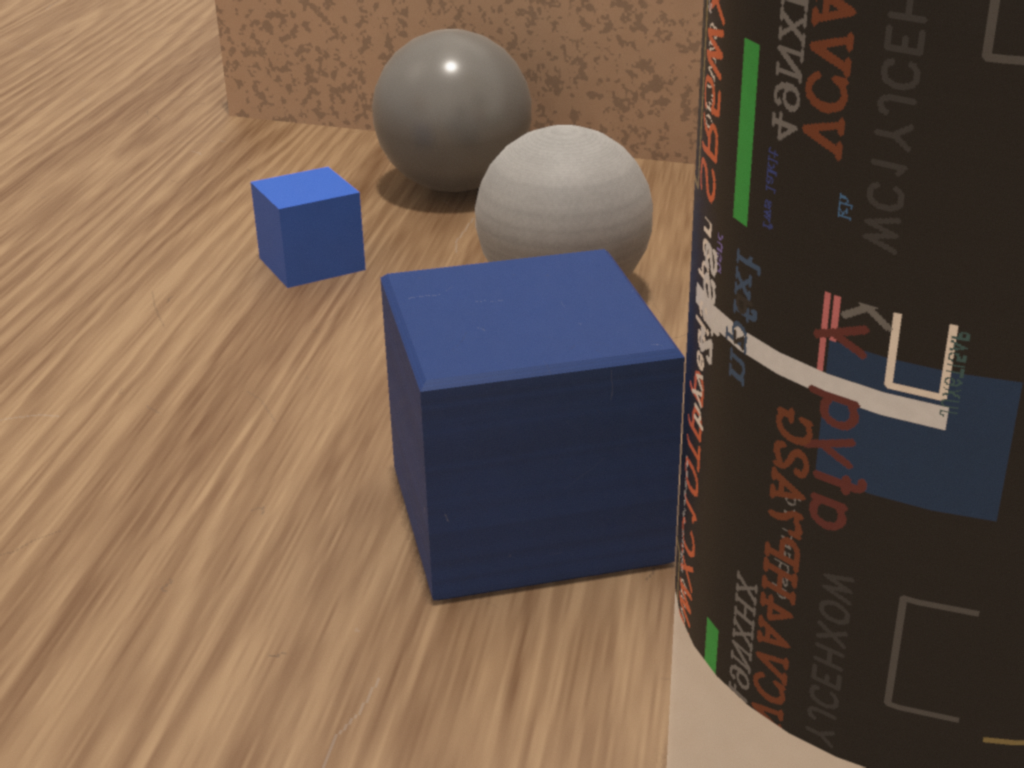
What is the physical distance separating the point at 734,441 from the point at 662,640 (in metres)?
0.087

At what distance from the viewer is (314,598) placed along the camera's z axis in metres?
0.221

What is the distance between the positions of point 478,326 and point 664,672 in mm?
60

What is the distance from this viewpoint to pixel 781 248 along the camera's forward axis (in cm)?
11.6

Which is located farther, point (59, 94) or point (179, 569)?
point (59, 94)

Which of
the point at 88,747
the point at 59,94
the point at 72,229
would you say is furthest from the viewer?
the point at 59,94

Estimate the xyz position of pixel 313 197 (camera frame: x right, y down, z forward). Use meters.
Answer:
(-0.046, -0.043, 0.319)

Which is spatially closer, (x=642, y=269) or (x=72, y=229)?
(x=642, y=269)

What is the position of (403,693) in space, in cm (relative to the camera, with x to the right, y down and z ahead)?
(-1.6, 4.5, 20.1)

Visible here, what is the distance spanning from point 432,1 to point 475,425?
223 millimetres

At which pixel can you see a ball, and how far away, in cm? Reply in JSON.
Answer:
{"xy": [449, 108], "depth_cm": 34.6}

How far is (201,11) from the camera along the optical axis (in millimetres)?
552

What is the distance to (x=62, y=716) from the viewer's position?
0.198 metres

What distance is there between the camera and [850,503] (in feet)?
0.394

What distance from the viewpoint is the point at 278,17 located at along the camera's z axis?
1.354ft

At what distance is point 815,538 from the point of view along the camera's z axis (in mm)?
124

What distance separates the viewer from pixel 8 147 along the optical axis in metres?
0.413
